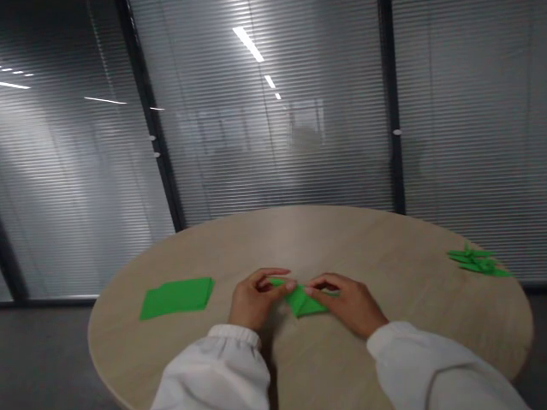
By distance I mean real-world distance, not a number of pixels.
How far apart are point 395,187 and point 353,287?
1.008 m

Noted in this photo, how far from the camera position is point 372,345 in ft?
1.249

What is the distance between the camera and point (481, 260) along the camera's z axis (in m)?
0.575

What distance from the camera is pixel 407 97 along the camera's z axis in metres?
1.115

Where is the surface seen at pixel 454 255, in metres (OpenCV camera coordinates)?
(0.387, 0.138, 0.627)

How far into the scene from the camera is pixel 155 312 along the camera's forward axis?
547mm

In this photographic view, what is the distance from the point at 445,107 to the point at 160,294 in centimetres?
135.6

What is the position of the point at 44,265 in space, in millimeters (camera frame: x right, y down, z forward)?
(-1592, 543, 2011)

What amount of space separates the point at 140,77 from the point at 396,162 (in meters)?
1.271

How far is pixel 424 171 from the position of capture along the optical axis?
48.98 inches

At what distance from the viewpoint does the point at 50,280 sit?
82.39 inches

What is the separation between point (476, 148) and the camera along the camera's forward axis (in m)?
1.176

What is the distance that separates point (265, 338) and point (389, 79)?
122.7 cm

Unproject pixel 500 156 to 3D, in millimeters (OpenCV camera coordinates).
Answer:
(1003, -291, 1188)

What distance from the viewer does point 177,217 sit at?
4.769 feet

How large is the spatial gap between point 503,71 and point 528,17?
0.260 m

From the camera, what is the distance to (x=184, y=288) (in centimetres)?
60.9

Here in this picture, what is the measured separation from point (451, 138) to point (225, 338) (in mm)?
1307
